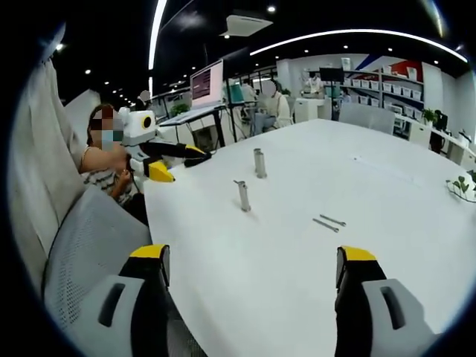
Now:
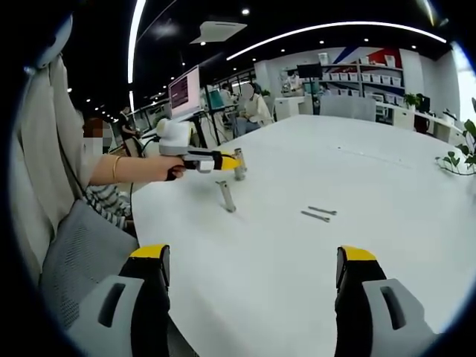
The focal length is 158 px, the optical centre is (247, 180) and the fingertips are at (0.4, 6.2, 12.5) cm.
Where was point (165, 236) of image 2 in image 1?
[179, 228]
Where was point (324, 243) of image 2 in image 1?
[331, 252]
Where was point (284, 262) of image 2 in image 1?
[291, 266]
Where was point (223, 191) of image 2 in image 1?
[240, 191]
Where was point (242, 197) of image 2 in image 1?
[257, 197]
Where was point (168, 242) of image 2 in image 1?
[171, 240]
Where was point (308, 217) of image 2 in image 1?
[318, 225]
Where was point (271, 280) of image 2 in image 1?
[277, 282]
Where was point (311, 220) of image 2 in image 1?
[321, 229]
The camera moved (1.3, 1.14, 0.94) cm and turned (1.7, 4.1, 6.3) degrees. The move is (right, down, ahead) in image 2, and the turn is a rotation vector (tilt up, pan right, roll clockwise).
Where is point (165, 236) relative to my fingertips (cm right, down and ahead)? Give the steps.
Match in image 1: (179, 228)
Lens distortion: too large to triangulate
Depth ≈ 26.6 cm
Right of the camera ≈ -16.0 cm
Down from the camera ≈ 11.0 cm
Offset = (right, down, depth) - fingertips = (-16.0, 11.0, 26.6) - (0.4, 6.2, 12.5) = (-16.4, 4.8, 14.1) cm
Would closing now pinch that exact spot? no
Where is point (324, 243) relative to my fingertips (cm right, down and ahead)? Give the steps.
Match in image 1: (331, 252)
Lens distortion: too large to triangulate
Depth ≈ 19.2 cm
Right of the camera ≈ 11.0 cm
Down from the camera ≈ 9.0 cm
Offset = (right, down, depth) - fingertips = (11.0, 9.0, 19.2) - (0.4, 6.2, 12.5) = (10.6, 2.8, 6.7) cm
Would closing now pinch that exact spot? no
